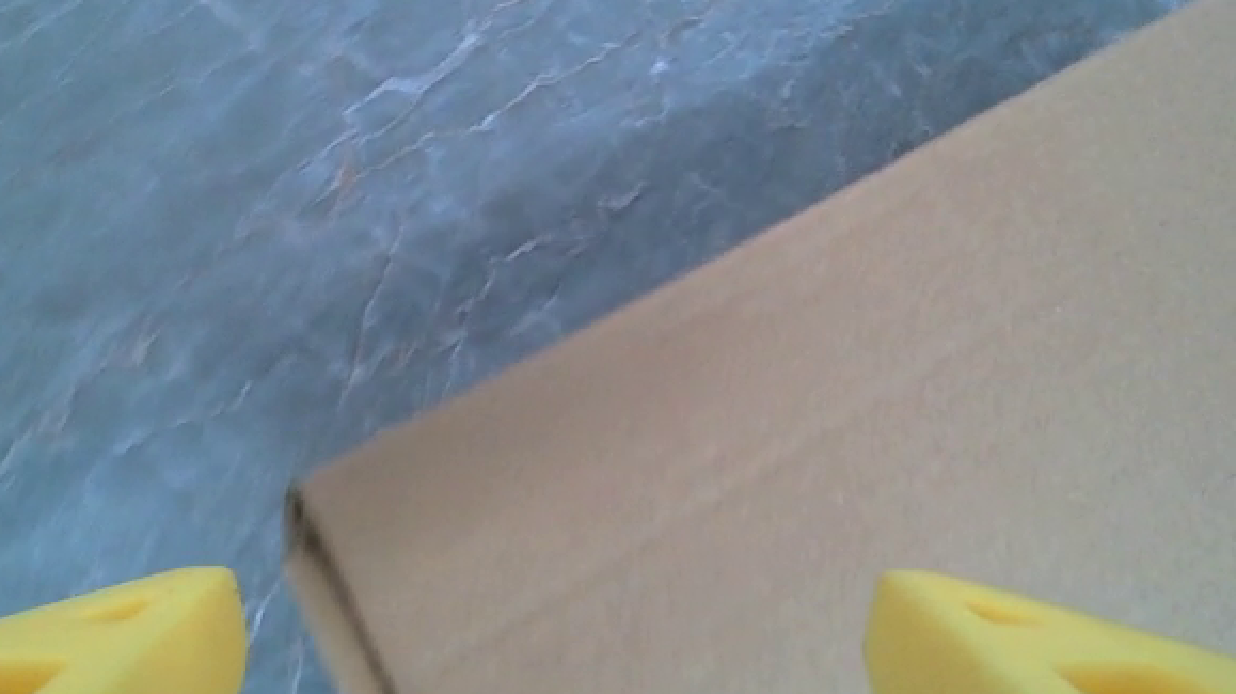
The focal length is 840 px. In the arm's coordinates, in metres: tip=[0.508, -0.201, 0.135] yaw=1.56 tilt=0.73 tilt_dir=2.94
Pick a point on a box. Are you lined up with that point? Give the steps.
Box: at (831, 487)
Spot straight below the gripper: (501, 574)
Error right in the picture ≈ 0.066 m
Error up in the picture ≈ 0.016 m
Picture right, in the arm's axes = (cos(yaw), sin(yaw)) = (cos(1.56), sin(1.56)) = (0.011, 1.000)
Picture up, in the arm's axes = (-sin(yaw), cos(yaw)) = (-1.000, 0.011)
Move = error right × picture right + error up × picture up = 0.066 × (0.011, 1.000) + 0.016 × (-1.000, 0.011) = (-0.015, 0.066) m
Target = tip + move = (0.508, -0.201) + (-0.015, 0.066) = (0.493, -0.135) m
Length of the move = √((-0.015)² + 0.066²) = 0.068 m
Lined up (within 0.02 m)? 0.068 ≥ 0.02, so no
